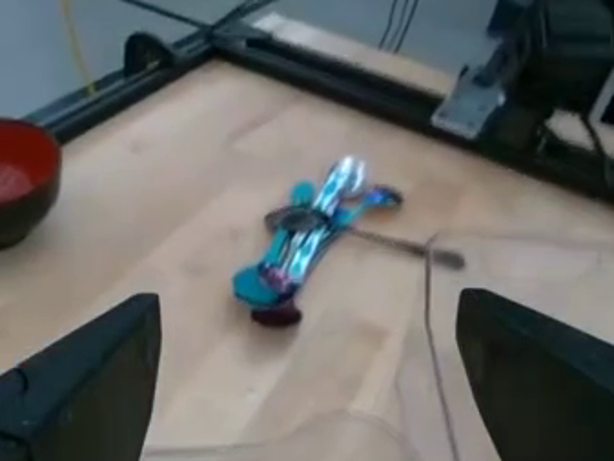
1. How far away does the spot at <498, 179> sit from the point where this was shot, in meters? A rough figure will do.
Approximately 0.61 meters.
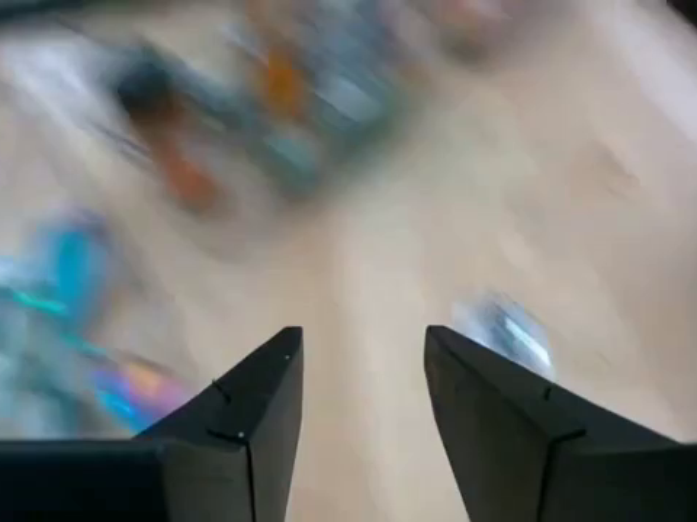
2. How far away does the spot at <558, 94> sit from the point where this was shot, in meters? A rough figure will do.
Approximately 0.39 meters.
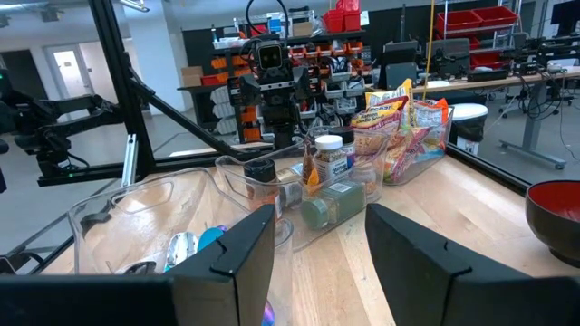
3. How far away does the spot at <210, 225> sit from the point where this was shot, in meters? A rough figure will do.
Approximately 0.48 meters.
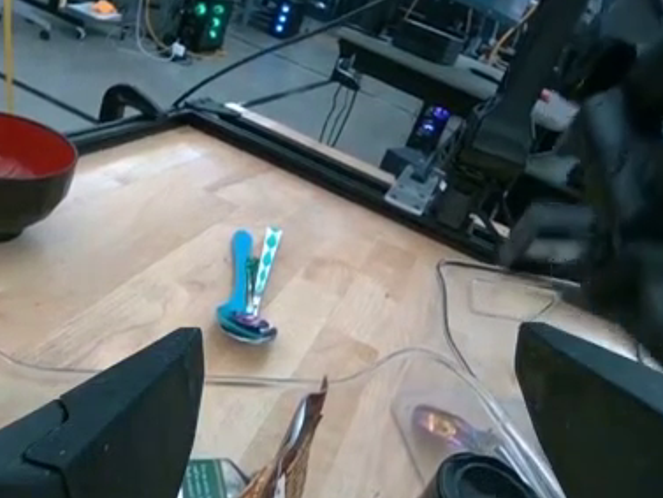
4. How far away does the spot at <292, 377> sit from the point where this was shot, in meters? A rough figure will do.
Approximately 0.39 meters.
